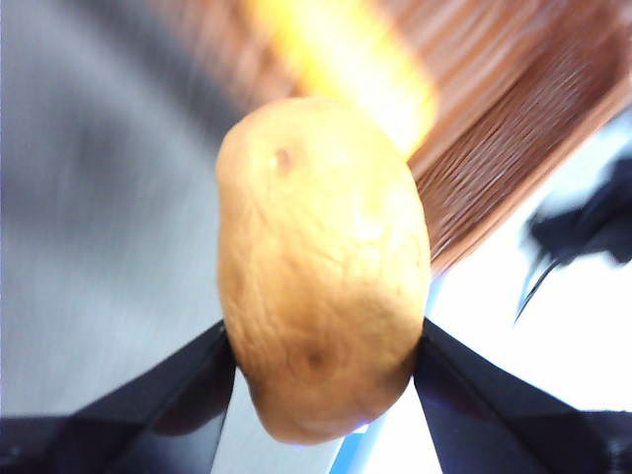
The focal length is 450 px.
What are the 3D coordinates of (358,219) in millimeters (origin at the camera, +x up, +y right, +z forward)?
(4, 8, 99)

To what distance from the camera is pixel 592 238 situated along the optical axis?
401 millimetres

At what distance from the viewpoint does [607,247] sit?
394 millimetres

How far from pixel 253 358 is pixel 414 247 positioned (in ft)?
0.162

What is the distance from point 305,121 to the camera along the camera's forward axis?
10.7 cm

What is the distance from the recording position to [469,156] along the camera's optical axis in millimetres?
313

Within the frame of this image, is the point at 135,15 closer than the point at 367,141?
No

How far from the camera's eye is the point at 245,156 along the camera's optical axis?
0.104m

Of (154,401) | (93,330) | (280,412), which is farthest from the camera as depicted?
(93,330)

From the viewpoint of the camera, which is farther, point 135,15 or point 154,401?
point 135,15

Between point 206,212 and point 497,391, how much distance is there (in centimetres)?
25.4

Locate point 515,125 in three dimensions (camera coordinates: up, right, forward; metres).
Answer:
(0.077, 0.132, 0.309)

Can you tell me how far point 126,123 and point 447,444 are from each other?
27.6 centimetres

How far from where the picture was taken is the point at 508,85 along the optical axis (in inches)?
12.31

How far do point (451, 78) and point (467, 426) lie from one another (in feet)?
0.829

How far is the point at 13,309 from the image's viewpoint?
257 millimetres

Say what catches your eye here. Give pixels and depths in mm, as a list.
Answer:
- potato (321, 268): 100 mm

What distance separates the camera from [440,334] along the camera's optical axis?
0.426ft
